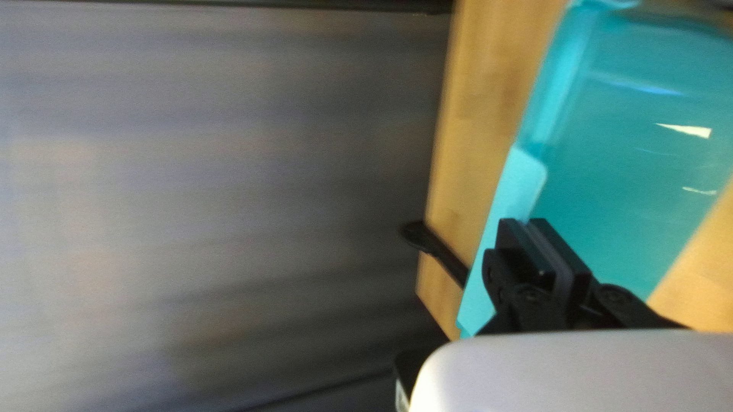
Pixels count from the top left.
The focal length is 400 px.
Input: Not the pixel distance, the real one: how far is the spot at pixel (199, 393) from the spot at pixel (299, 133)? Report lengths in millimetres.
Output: Around 624 millimetres.
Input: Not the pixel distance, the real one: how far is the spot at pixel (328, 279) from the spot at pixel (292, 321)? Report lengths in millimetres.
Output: Around 128 millimetres.
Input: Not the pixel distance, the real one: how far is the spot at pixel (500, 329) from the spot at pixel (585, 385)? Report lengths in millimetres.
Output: Around 37 millimetres.
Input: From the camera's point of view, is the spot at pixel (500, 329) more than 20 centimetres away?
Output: No
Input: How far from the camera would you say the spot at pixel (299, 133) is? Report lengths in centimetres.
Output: It's roughly 74.2 centimetres from the lens.
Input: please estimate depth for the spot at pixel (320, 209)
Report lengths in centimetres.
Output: 81.0 centimetres or so.
